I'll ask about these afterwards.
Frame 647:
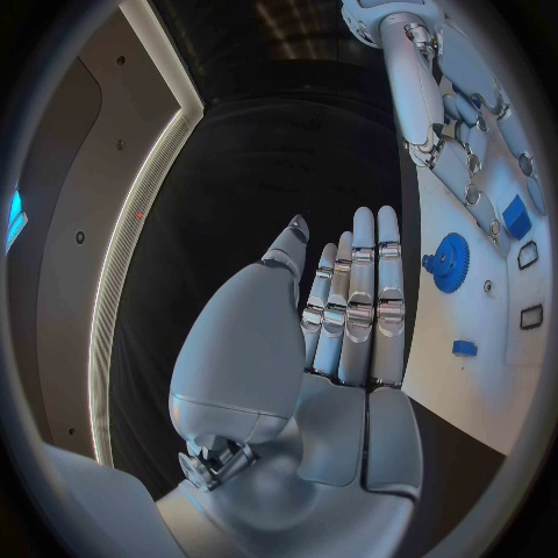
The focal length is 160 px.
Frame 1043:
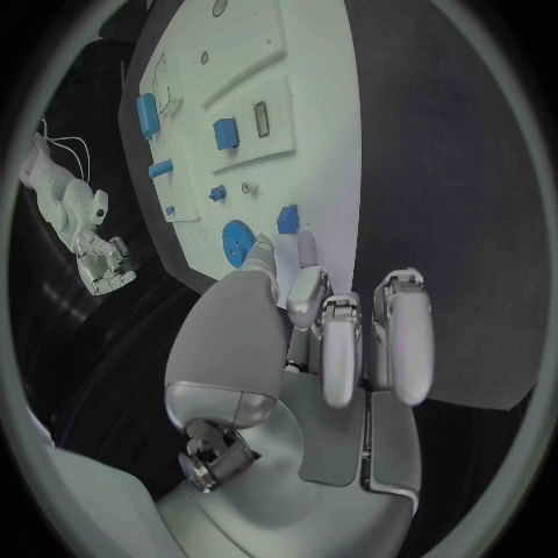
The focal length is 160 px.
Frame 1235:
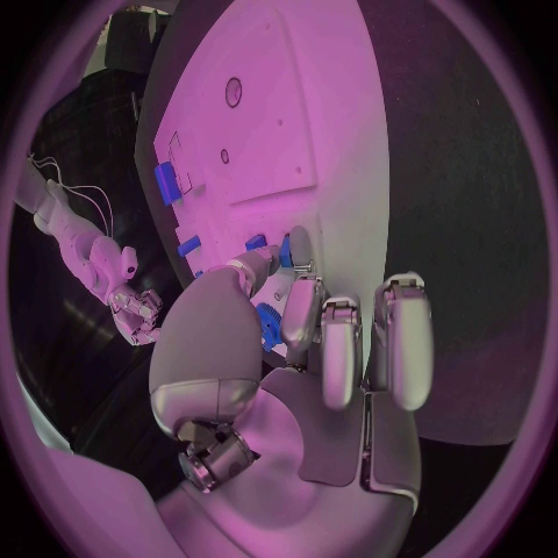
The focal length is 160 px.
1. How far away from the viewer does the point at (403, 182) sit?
7.6 centimeters
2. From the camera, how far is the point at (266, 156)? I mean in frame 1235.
11.2 centimeters
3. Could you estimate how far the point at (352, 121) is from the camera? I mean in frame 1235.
7.4 centimeters
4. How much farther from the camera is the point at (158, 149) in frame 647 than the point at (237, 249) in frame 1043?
60.0 centimeters
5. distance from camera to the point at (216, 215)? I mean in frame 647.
66.2 centimeters
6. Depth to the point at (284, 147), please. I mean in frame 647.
64.7 centimeters
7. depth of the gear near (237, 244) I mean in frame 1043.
19.0 centimeters
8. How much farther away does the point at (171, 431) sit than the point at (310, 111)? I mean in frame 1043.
24.6 centimeters
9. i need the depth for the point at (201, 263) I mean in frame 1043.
30.7 centimeters
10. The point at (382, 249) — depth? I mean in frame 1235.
10.5 centimeters
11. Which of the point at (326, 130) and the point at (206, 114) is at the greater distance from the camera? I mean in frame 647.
the point at (206, 114)
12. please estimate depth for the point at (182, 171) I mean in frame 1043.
19.3 centimeters
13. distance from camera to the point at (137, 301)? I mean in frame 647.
70.7 centimeters
